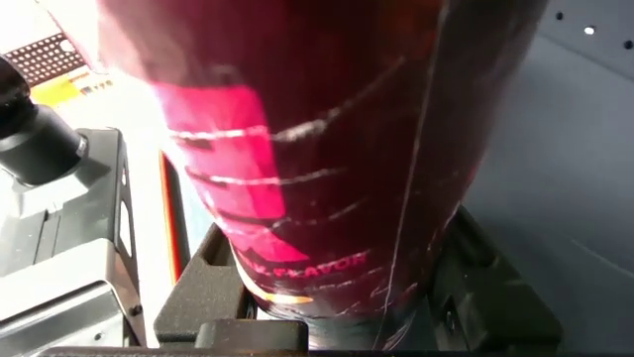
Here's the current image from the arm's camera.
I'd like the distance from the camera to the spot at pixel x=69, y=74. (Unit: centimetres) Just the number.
63.9

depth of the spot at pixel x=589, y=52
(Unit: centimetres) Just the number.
20.9

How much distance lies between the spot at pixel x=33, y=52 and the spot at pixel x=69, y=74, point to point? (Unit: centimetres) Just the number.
6.2

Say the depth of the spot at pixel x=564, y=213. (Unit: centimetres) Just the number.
16.3

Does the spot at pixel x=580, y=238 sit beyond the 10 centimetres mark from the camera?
Yes.

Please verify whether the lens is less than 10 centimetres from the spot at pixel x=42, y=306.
No.

